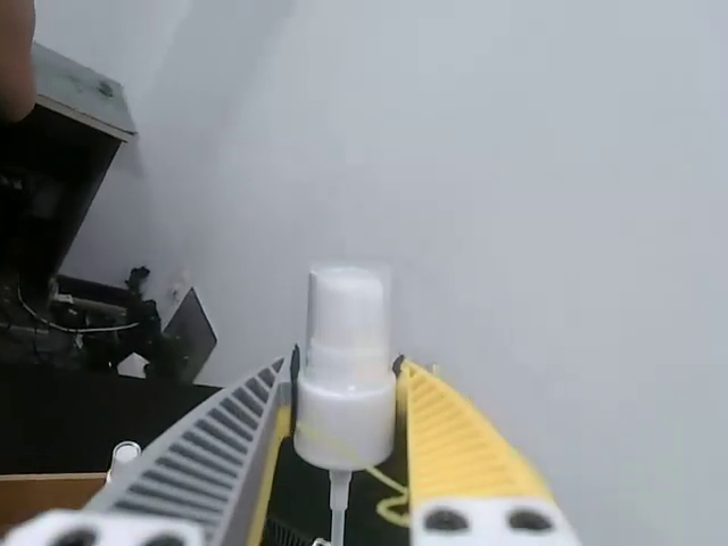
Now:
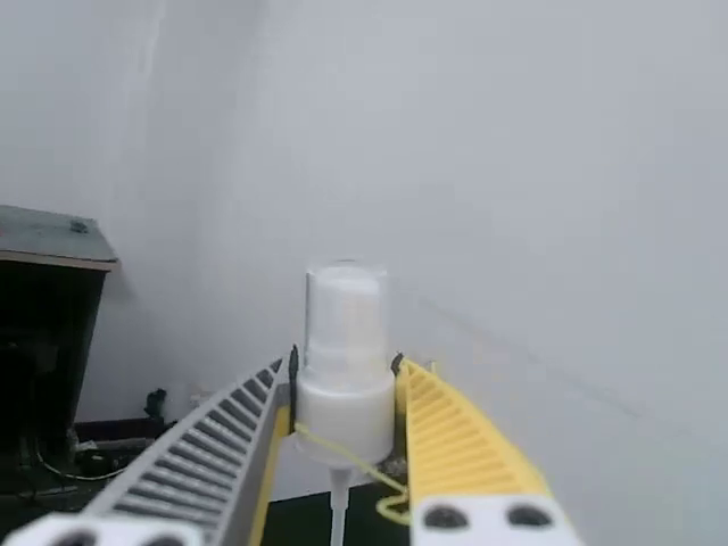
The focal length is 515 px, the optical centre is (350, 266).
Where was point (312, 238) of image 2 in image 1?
[317, 174]
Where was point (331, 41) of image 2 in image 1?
out of view
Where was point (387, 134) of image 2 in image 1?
[409, 102]
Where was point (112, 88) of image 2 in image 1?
out of view
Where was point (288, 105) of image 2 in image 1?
[329, 44]
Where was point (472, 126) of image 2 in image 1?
[483, 120]
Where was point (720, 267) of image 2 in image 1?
[633, 296]
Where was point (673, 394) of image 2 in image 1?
[565, 381]
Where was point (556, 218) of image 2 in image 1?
[525, 220]
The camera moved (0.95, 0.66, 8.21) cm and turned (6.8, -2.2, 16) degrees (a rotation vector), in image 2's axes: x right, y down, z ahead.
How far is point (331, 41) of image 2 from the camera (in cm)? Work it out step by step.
Same point in image 1: out of view, so can't triangulate
Depth by eye ≈ 69.1 cm
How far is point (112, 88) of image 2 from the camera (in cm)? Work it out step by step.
Same point in image 1: out of view, so can't triangulate
Depth by eye ≈ 103.9 cm
